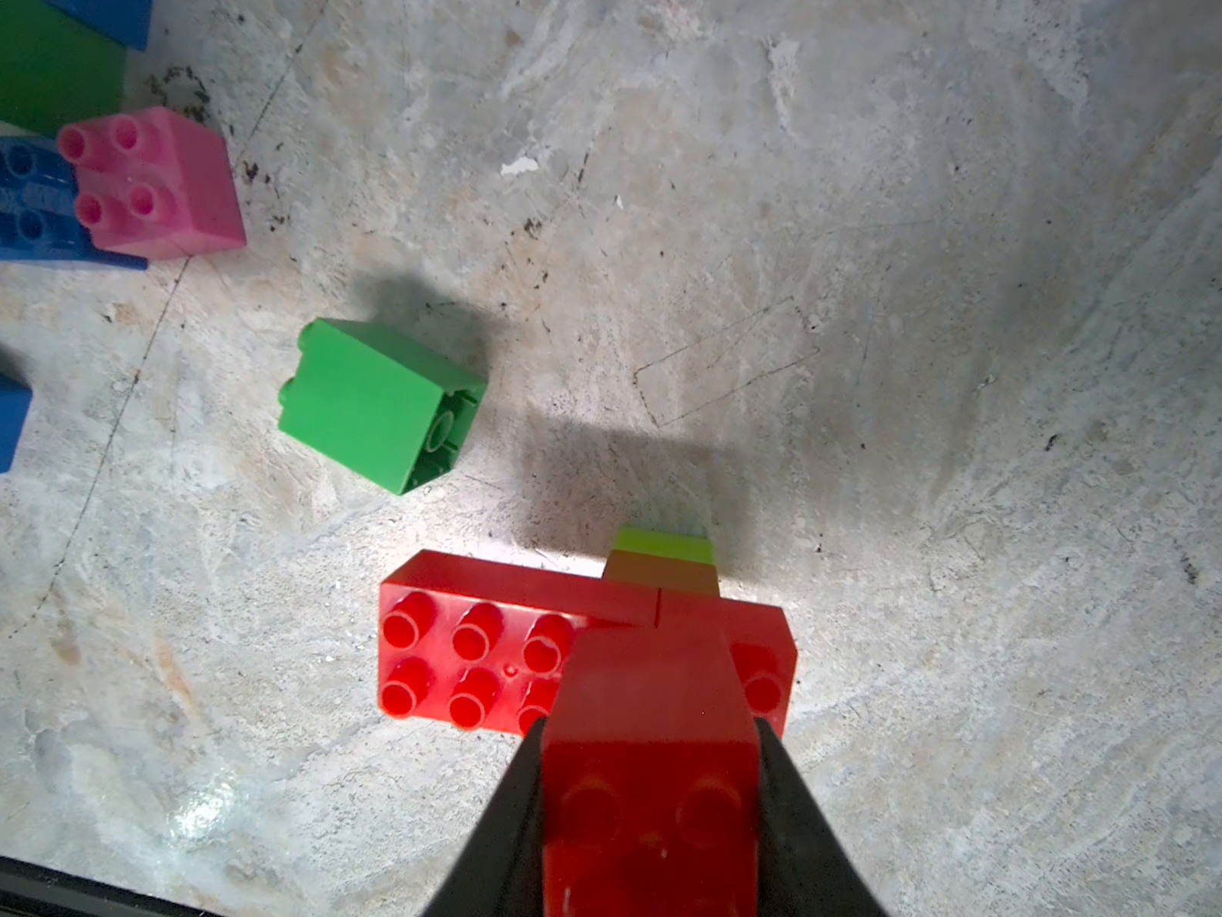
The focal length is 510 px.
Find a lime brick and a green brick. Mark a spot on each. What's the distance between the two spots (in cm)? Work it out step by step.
Lime brick: pixel (667, 542), depth ≈ 16.5 cm
Green brick: pixel (369, 397), depth ≈ 13.6 cm
Gap in the image plane ≈ 9.0 cm
Depth gap = 16.5 − 13.6 = 2.9 cm
Total distance = √(gap in the image plane² + depth gap²) = √(9.0² + 2.9²) = 9.5 cm
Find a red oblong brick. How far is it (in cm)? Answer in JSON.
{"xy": [471, 660], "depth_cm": 11.7}
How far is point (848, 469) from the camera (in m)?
0.165
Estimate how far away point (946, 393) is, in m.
0.160
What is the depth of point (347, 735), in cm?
19.1
